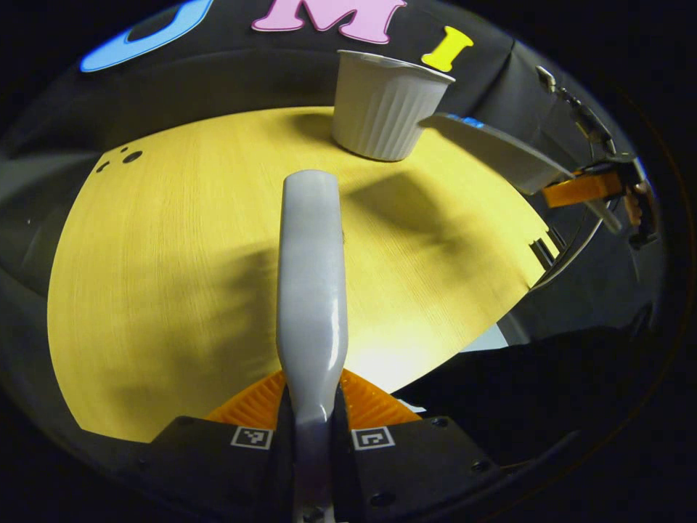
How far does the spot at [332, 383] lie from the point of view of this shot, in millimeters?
101mm, roughly.
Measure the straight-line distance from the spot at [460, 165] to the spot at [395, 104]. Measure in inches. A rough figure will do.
Straight line: 12in.
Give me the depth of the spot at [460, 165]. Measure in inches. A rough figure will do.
Roughly 19in.
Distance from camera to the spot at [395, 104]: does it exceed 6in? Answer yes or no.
Yes
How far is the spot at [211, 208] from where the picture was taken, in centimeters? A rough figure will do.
The camera is 26cm from the spot at [211, 208].
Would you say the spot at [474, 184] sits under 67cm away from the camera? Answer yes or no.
Yes
